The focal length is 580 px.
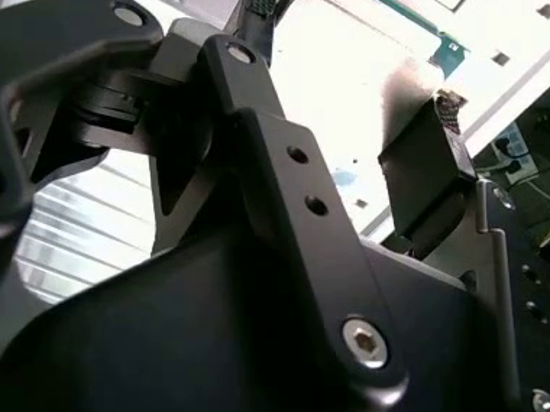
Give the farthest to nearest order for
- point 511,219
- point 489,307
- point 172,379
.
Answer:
point 511,219, point 489,307, point 172,379

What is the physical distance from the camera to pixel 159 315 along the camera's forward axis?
2.69 inches

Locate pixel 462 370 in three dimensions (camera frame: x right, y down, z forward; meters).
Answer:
(0.028, 0.025, 0.085)

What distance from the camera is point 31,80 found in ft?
0.27

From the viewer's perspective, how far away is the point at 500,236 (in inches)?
4.31

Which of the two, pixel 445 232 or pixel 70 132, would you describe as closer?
pixel 70 132

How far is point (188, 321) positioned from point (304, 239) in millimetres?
19

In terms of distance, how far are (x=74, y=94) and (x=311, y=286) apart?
61 millimetres

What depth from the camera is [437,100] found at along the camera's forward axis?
0.16 metres

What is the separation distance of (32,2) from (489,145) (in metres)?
1.39

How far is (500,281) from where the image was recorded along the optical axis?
0.10m

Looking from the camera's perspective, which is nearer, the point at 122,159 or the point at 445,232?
the point at 445,232

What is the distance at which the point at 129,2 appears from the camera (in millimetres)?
110

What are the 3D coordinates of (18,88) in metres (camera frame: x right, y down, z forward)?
(-0.035, -0.016, 0.079)

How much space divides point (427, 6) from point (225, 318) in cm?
32.5

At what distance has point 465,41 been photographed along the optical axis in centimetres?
36.7

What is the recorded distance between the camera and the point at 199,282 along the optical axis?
7.5 centimetres

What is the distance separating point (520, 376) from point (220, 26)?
17.0 cm

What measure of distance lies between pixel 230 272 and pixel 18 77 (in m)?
0.04

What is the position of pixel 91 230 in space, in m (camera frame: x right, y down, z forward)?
(-0.165, 0.022, 0.527)

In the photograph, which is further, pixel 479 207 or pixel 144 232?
pixel 144 232

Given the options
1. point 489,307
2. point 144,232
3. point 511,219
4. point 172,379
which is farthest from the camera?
point 144,232

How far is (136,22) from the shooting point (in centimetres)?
10.7
